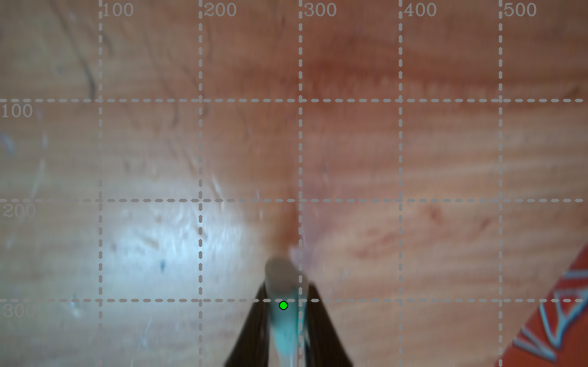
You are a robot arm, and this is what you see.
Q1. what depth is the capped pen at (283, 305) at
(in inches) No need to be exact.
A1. 3

